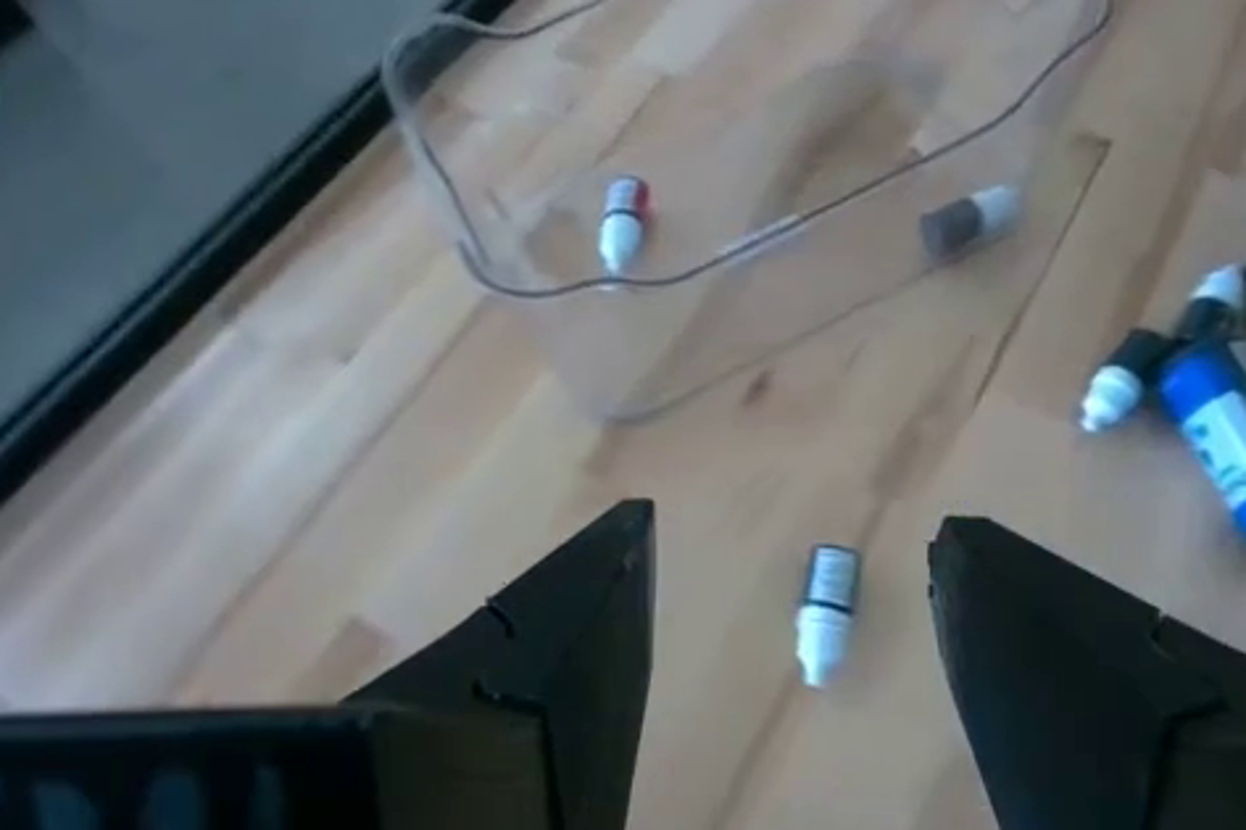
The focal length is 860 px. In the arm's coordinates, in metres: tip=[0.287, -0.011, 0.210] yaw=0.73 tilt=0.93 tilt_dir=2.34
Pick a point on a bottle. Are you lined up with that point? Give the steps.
Bottle: at (831, 573)
Going straight down, the gripper lands at: (788, 792)
Offset right in the picture: about 0.017 m
Offset up in the picture: about 0.069 m
Picture right, in the arm's axes = (cos(yaw), sin(yaw)) = (cos(0.73), sin(0.73)) = (0.745, 0.667)
Picture up, in the arm's axes = (-sin(yaw), cos(yaw)) = (-0.667, 0.745)
Move = offset right * picture right + offset up * picture up = 0.017 * (0.745, 0.667) + 0.069 * (-0.667, 0.745) = (-0.033, 0.063) m
Goal = tip + move = (0.287, -0.011) + (-0.033, 0.063) = (0.254, 0.052) m
Length of the move = sqrt((-0.033)^2 + 0.063^2) = 0.071 m
Lined up (within 0.02 m)? 0.071 >= 0.02, so no
